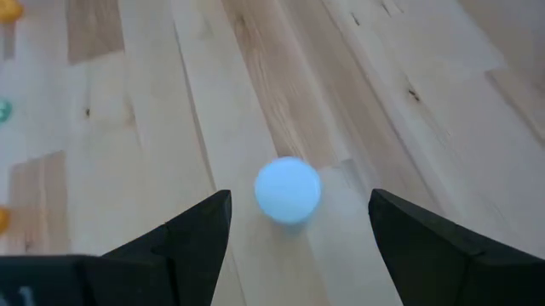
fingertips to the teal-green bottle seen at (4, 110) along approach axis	106 millimeters.
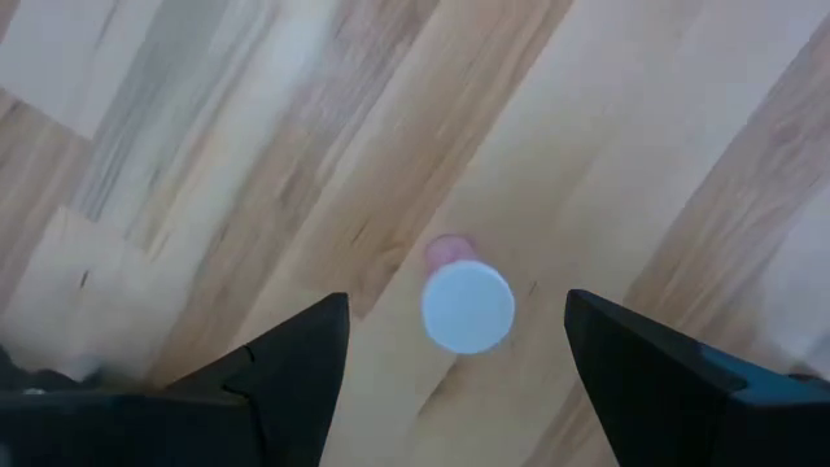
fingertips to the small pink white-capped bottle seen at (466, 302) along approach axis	10 millimeters.
